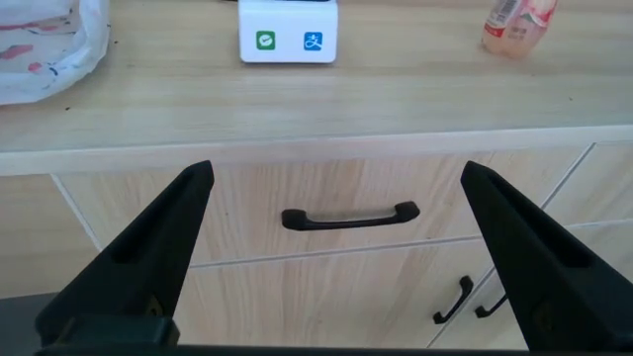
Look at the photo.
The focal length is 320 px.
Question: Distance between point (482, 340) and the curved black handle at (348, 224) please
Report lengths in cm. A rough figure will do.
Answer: 52

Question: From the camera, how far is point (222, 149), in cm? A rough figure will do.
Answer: 22

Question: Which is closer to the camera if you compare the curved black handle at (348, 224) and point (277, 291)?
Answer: curved black handle at (348, 224)

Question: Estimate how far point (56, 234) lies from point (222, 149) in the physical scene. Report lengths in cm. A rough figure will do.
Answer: 15

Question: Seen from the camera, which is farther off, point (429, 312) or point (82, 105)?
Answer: point (429, 312)

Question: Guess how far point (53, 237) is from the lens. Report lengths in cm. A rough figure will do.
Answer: 26

